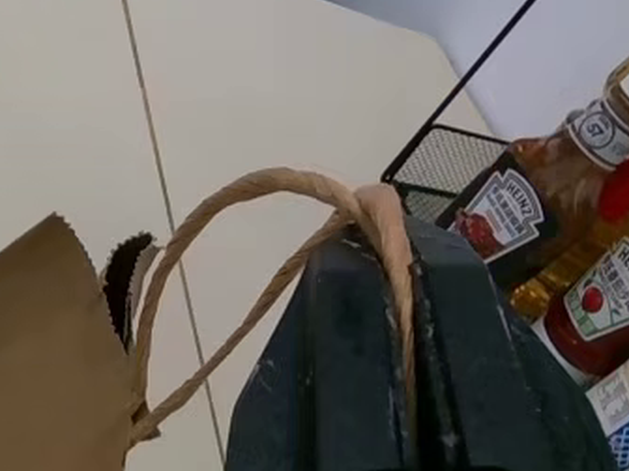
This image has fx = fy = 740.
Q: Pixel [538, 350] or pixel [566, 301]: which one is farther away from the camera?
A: pixel [566, 301]
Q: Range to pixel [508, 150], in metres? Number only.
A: 0.488
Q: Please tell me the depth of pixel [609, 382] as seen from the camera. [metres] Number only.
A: 0.449
